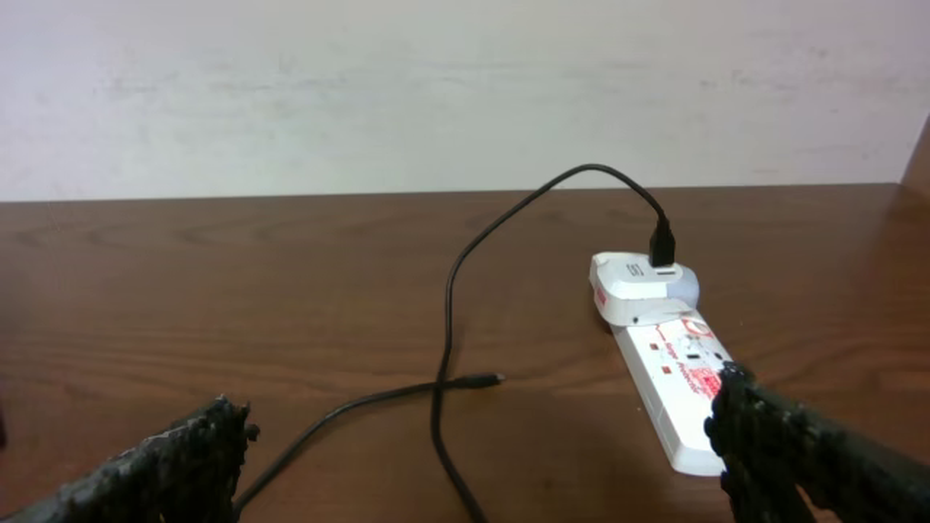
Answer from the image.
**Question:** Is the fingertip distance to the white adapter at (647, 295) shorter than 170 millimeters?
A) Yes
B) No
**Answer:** B

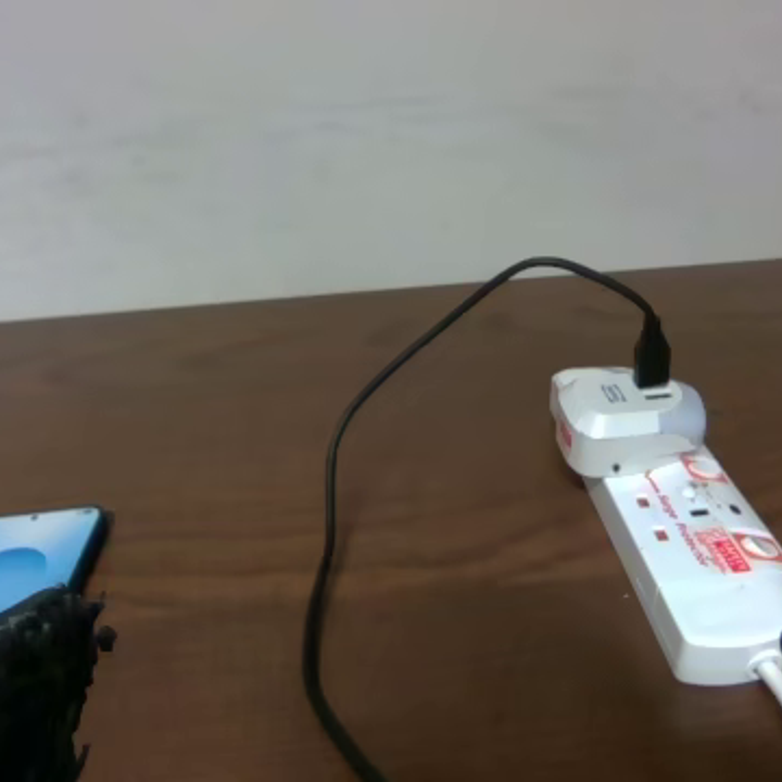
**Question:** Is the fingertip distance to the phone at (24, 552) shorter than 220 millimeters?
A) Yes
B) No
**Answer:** B

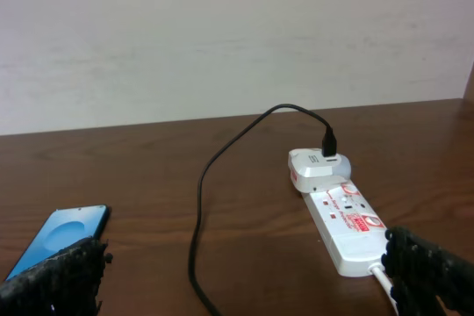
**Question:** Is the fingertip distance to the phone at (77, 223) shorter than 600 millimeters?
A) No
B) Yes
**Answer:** B

